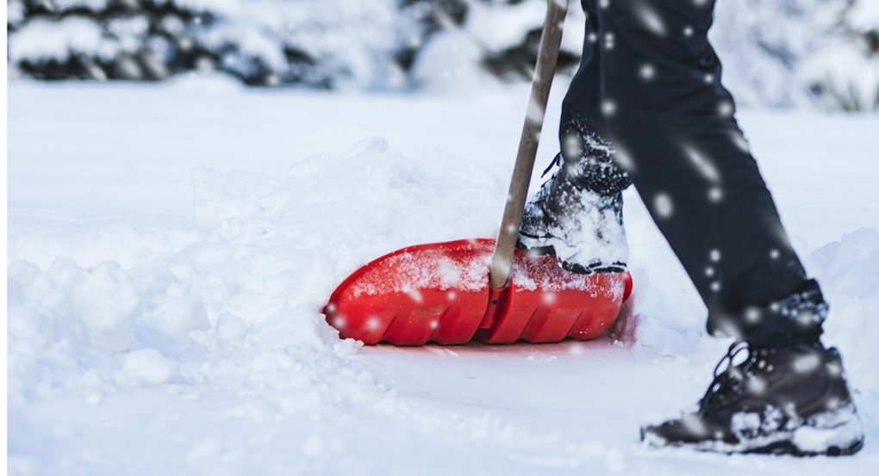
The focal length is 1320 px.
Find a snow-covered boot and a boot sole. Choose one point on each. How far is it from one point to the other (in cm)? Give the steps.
Snow-covered boot: at (771, 406), depth ≈ 180.1 cm
Boot sole: at (782, 440), depth ≈ 180.3 cm
Difference across the image ≈ 4.8 cm
Depth difference = 180.3 - 180.1 = 0.2 cm
Straight-line distance = √(difference across the image² + depth difference²) = √(4.8² + 0.2²) = 4.8 cm
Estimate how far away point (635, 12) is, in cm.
178.2
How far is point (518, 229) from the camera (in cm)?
226.5
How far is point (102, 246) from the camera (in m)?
2.620
